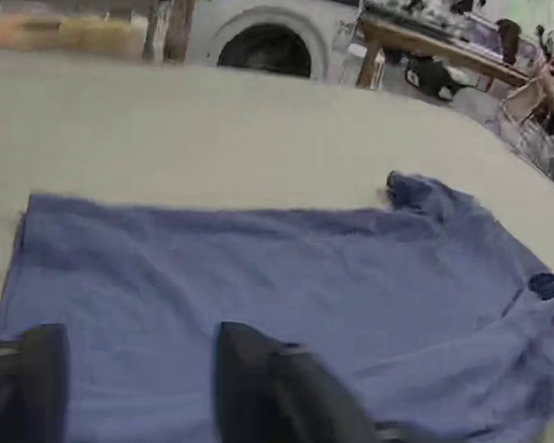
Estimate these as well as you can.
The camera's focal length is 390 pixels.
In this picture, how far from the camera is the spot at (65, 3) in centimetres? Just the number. 83.8
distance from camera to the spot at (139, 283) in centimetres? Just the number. 30.8
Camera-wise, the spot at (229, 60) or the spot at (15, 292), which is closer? spot at (15, 292)
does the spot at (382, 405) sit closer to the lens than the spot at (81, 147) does yes
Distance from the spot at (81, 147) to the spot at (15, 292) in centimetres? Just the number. 24.9
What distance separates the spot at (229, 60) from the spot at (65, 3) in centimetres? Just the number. 56.6
